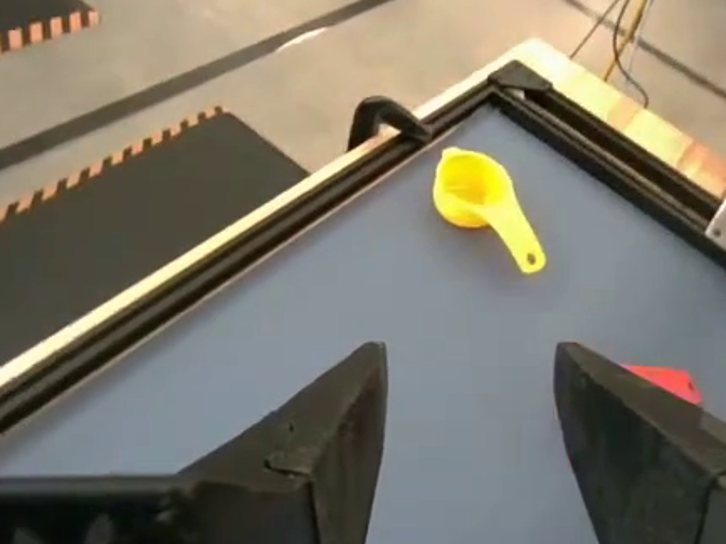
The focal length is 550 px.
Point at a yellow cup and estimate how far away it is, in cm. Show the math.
Position in the image: (476, 204)
Edges: (438, 168), (535, 234)
Size in the image = √((535 − 438)² + (234 − 168)²) = 117 px
True size ≈ 11.0 cm
Distance from the camera = focal length × true size / size in the image = 550 × 11.0 / 117 = 51.7 cm
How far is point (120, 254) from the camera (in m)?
1.38
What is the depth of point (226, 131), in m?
1.71
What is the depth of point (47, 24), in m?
1.86
